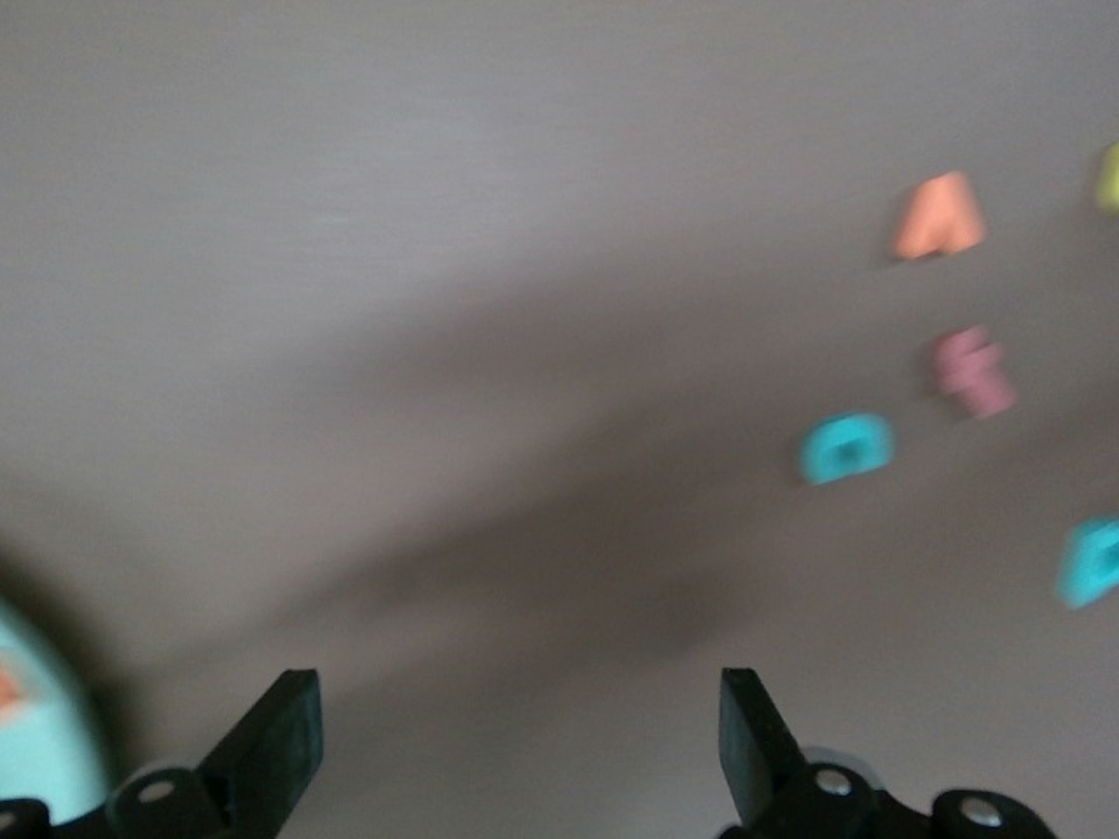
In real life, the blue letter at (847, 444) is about 3 centimetres long.
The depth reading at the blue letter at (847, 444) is 23 centimetres.
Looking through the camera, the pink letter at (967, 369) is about 23 centimetres away.
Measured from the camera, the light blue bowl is 21 centimetres away.
